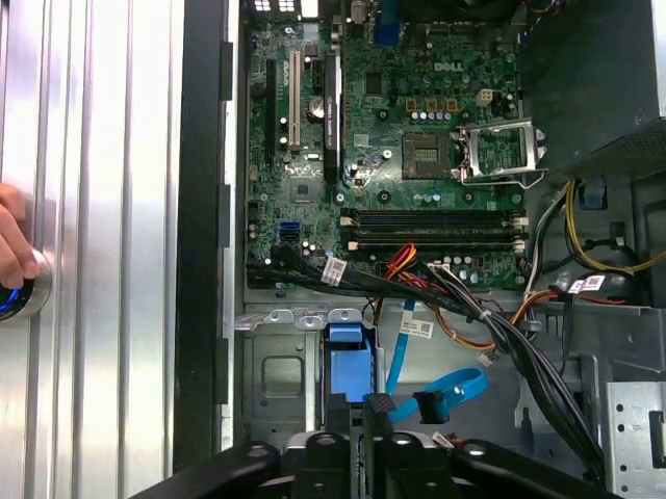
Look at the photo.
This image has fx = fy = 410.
From the camera, how far is point [453, 384] in inches?
9.7 in
How far back from point [450, 451] is the motherboard at [416, 136] along the optical axis in inches?
10.1 in
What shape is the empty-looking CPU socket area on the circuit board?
It is roughly square.
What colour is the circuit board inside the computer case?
The circuit board is green.
What's the 3D distance the motherboard at [416, 136] to point [393, 27] in inches?
3.7 in
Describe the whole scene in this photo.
An open desktop computer case is seen from above, showing a Dell circuit board with memory slots, a CPU socket and bundles of cables. A black gripper reaches in from the bottom edge, near a blue strap and a blue latch. On the left is a ridged metallic surface, with a person's fingers holding a round object at the edge.
